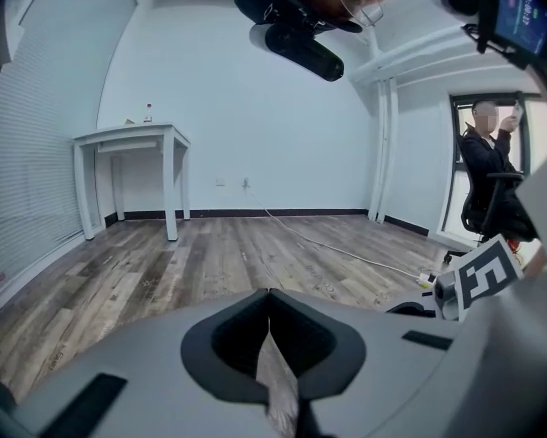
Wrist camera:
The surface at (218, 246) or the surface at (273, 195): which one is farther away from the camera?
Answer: The surface at (273, 195), it's more distant.
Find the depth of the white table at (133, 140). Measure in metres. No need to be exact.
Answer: Roughly 0.7m from the viewpoint.
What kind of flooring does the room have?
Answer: Grey-brown wood planks
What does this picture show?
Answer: A wide-angle view past a grey gripper shows a sparse white-walled room with a small table on the left and a person sitting in a black chair on the right.
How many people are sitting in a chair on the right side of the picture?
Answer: There is one person sitting there.
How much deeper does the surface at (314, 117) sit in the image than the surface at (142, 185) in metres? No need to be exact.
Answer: My estimate is 0.4m.
